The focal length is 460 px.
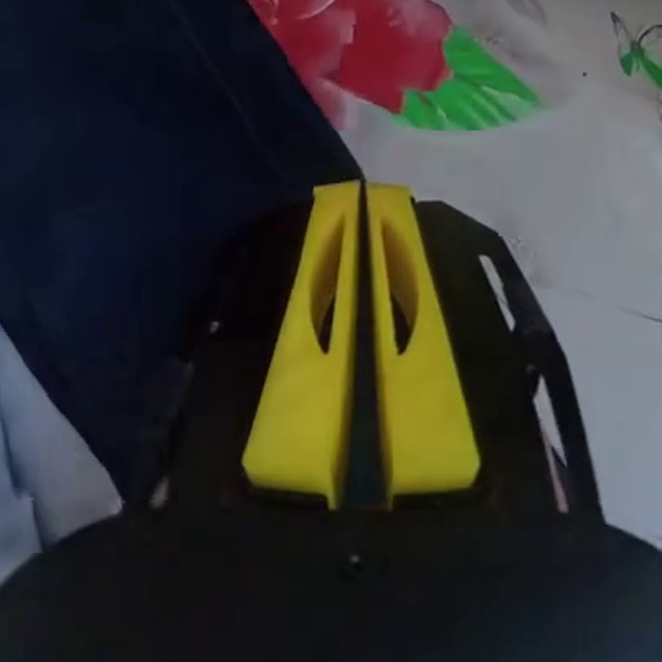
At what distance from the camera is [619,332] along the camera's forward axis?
20.3cm

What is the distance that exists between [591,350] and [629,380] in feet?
0.087

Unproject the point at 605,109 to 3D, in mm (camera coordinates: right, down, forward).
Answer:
(143, -106, 194)

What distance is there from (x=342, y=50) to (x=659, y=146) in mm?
180

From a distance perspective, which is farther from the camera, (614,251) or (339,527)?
(614,251)

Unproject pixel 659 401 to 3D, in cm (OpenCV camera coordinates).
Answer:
(16.2, 4.5, 20.2)

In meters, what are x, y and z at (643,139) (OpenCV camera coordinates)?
(0.163, -0.089, 0.192)

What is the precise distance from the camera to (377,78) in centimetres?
21.3

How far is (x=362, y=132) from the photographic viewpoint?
217 mm

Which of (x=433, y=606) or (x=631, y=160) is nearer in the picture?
(x=433, y=606)

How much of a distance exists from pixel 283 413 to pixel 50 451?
263mm

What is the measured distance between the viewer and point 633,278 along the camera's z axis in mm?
200

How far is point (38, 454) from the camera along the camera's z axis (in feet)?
0.877

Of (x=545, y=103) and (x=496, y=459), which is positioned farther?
(x=545, y=103)

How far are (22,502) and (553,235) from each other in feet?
1.173

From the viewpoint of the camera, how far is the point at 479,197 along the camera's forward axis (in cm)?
20.9

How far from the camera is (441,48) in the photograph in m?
0.206

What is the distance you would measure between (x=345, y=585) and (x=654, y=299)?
21.9 centimetres

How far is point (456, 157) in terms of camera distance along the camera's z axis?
21.0 centimetres

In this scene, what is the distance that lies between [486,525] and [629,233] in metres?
0.204

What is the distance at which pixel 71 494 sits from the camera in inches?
10.43
